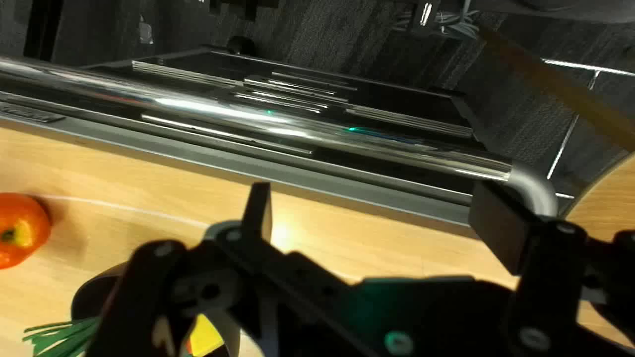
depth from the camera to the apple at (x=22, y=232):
13.9 inches
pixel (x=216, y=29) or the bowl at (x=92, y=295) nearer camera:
The bowl at (x=92, y=295)
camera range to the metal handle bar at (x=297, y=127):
12.6 inches
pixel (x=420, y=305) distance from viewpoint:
3.3 inches
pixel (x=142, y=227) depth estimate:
15.0 inches
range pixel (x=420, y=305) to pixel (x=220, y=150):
12.1 inches
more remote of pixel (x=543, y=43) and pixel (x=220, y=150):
Pixel (x=543, y=43)
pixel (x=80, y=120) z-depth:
14.5 inches
